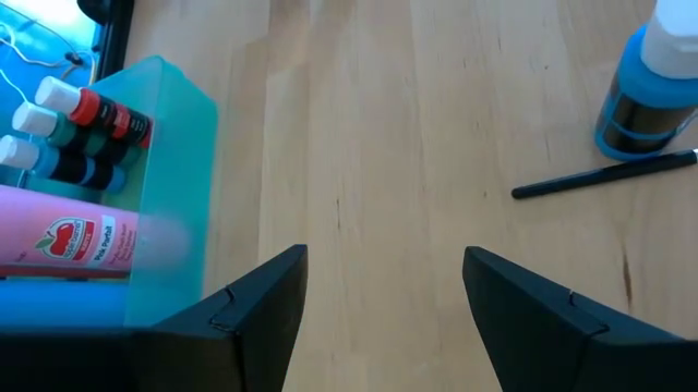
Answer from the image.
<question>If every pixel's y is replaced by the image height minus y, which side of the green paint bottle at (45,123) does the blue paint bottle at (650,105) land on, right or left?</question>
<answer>right</answer>
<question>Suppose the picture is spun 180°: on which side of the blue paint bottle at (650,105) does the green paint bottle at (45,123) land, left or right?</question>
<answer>right</answer>
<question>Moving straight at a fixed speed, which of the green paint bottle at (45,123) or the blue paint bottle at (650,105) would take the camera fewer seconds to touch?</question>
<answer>the blue paint bottle</answer>
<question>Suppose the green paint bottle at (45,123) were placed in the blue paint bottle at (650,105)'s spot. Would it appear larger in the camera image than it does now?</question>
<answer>yes</answer>
